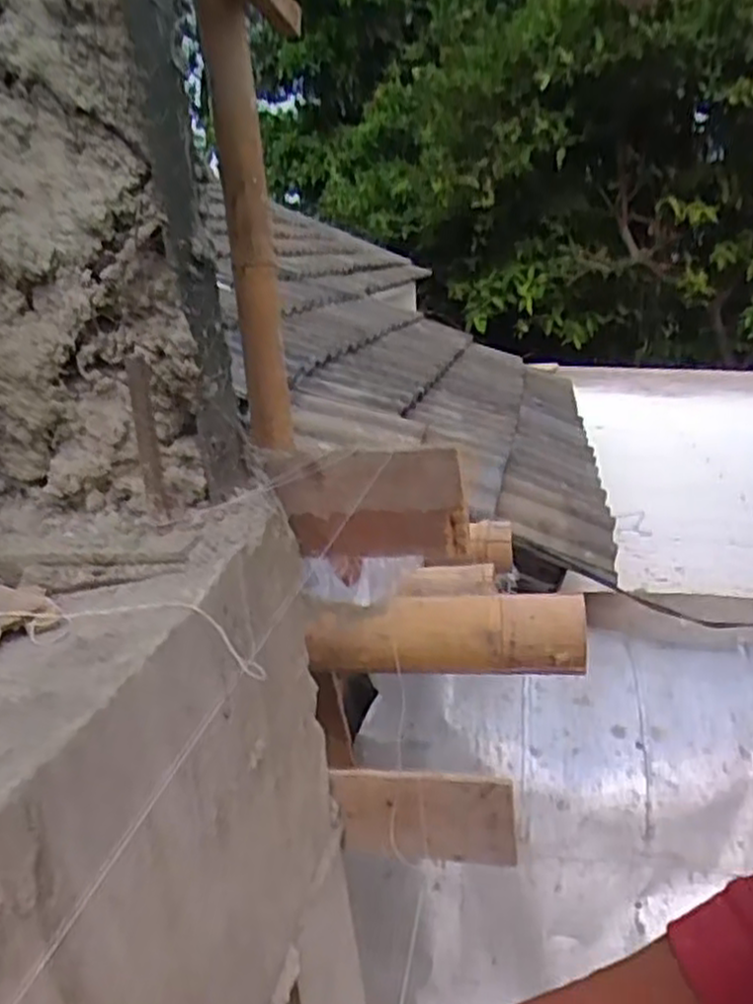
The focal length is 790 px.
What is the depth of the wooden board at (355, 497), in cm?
72.4
